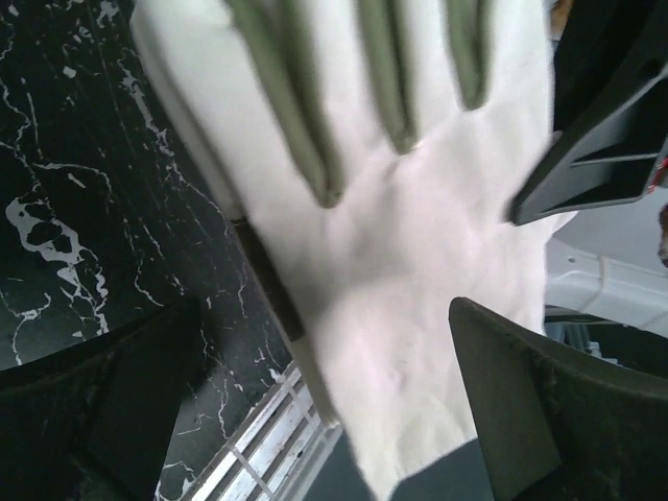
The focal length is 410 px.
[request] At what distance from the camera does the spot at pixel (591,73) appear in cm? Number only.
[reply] 18.3
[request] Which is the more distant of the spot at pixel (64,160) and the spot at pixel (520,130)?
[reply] spot at pixel (64,160)
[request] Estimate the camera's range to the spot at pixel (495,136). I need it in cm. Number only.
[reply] 16.1
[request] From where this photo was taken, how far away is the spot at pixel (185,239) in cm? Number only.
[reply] 28.4
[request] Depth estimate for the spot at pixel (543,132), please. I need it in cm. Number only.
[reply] 17.4
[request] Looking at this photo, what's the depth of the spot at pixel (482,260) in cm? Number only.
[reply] 18.6
